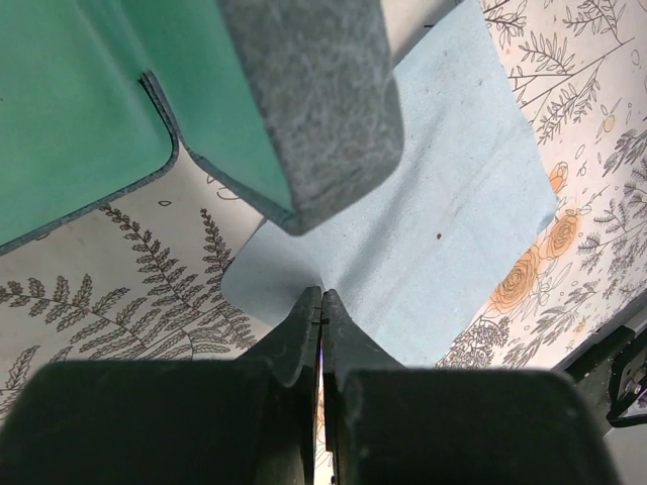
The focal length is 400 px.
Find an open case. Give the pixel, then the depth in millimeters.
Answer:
[313,101], 37 millimeters

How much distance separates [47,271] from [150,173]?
4.3 cm

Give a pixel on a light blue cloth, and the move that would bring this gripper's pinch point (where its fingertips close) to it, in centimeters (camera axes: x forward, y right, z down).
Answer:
[445, 202], offset (2.1, 5.4, -3.8)

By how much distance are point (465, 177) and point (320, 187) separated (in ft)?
0.48

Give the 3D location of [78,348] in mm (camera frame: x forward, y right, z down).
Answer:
(116, -73, 30)

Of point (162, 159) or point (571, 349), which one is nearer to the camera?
point (162, 159)

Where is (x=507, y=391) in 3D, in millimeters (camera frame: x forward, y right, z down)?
(32, 15, 12)

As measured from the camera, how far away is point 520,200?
0.20m

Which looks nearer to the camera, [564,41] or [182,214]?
[182,214]

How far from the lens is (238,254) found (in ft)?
0.43

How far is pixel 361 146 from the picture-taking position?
0.04 m

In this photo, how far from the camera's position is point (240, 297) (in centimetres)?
13.7

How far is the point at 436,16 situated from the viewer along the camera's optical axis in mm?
137

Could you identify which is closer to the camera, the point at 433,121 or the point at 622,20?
the point at 433,121

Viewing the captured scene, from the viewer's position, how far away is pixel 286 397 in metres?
0.04

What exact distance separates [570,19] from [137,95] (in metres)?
0.18

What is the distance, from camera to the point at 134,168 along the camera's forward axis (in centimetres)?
9.3

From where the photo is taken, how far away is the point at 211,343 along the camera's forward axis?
13.8 cm

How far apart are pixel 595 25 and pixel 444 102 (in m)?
0.10
